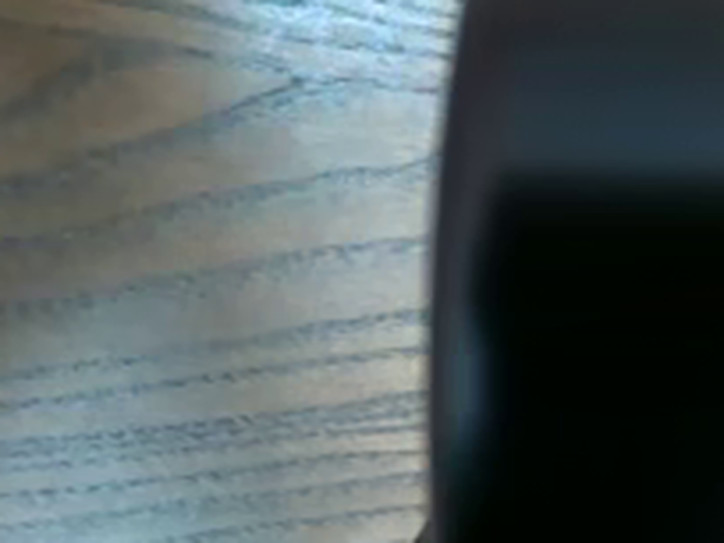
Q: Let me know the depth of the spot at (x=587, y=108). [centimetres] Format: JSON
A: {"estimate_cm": 5.0}
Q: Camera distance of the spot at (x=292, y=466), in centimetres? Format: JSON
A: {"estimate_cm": 23.0}
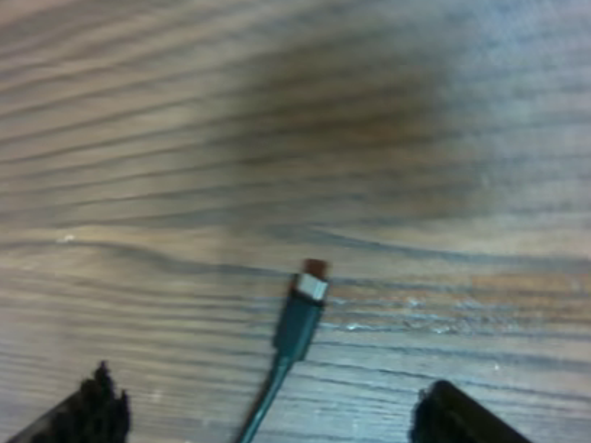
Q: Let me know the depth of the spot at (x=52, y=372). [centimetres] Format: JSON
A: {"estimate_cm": 17.7}
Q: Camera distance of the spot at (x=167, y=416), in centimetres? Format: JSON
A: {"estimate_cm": 17.1}
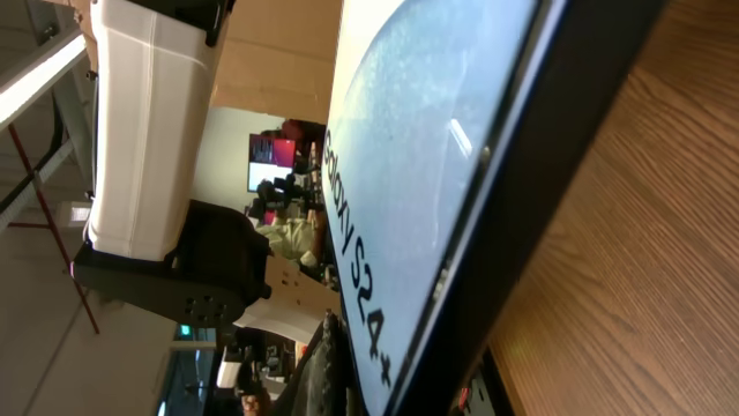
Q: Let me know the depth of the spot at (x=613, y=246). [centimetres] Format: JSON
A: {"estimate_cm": 33.7}
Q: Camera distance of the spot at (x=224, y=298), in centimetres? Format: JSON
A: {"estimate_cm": 30.8}
